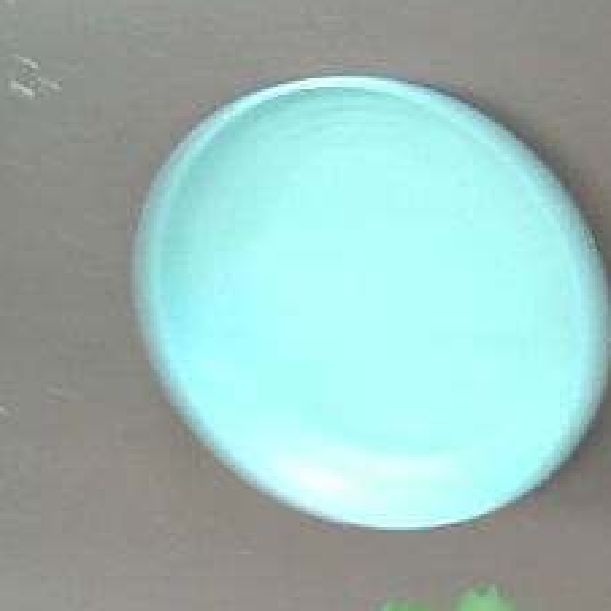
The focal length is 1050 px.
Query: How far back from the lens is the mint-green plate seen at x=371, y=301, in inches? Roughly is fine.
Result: About 18 inches.
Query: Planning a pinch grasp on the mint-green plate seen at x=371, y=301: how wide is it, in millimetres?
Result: About 203 millimetres.
